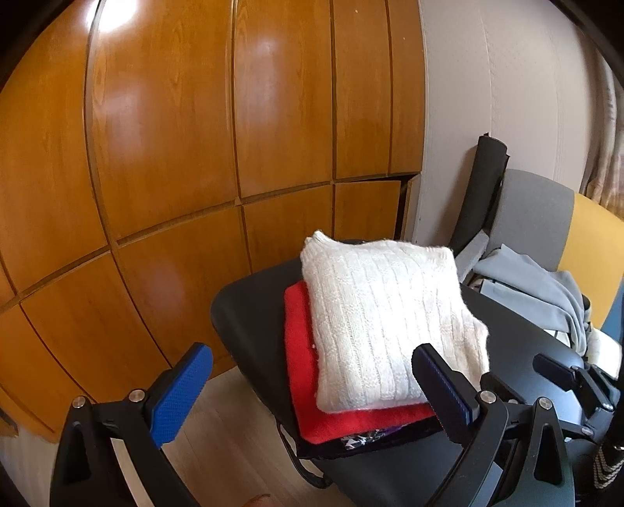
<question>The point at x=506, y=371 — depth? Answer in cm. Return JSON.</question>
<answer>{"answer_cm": 32.8}</answer>
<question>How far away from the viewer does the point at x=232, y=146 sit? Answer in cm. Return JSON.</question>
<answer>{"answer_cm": 64.1}</answer>
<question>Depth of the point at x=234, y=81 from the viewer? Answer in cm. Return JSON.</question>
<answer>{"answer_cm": 53.0}</answer>
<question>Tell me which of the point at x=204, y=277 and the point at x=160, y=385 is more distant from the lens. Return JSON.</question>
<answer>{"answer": "point at x=204, y=277"}</answer>
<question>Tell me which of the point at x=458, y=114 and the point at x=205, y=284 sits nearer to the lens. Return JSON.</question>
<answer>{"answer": "point at x=205, y=284"}</answer>
